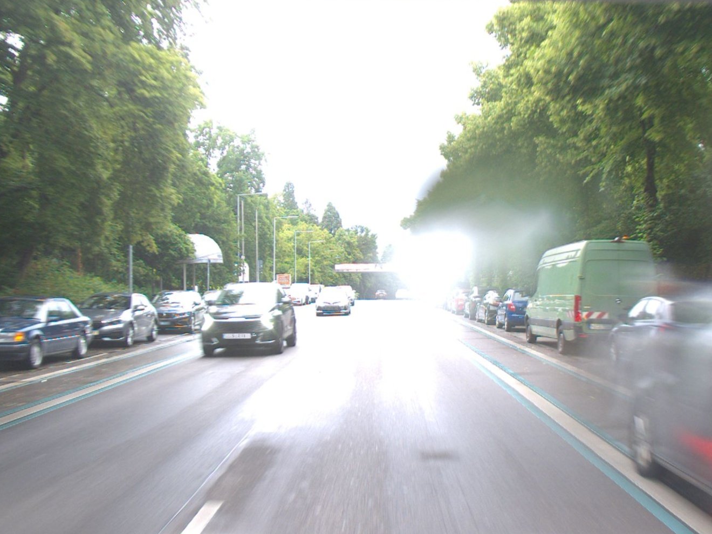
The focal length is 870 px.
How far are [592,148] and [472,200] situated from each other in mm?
23023

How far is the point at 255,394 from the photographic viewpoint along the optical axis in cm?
1263

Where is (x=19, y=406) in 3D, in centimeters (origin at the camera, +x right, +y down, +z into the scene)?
(-465, 184, 1225)

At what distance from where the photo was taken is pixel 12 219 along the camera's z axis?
102ft

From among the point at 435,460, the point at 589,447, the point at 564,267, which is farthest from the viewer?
the point at 564,267

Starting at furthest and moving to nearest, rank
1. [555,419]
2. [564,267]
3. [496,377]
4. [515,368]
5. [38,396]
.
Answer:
[564,267], [515,368], [496,377], [38,396], [555,419]

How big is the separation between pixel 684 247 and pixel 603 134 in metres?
12.3

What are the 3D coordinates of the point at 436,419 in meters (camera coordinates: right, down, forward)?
(0.94, 1.71, 10.16)

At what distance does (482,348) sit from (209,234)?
1696 inches

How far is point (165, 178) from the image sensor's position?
89.0ft

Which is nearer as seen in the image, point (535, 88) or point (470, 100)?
point (535, 88)

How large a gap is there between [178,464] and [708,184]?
2739 cm

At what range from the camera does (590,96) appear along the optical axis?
17.8m

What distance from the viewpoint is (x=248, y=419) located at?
10.2 m

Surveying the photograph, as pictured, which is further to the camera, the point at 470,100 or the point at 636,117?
the point at 470,100

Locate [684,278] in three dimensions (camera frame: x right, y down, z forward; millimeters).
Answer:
(14374, 469, 37522)

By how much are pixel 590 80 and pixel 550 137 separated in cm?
1507

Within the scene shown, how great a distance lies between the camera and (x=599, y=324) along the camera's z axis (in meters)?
19.5

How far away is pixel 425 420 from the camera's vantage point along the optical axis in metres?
10.1

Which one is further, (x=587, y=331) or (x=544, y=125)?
(x=544, y=125)

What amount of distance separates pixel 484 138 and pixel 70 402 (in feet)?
78.7

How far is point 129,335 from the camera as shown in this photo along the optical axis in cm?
2409

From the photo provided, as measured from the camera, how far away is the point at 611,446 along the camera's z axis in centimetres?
857
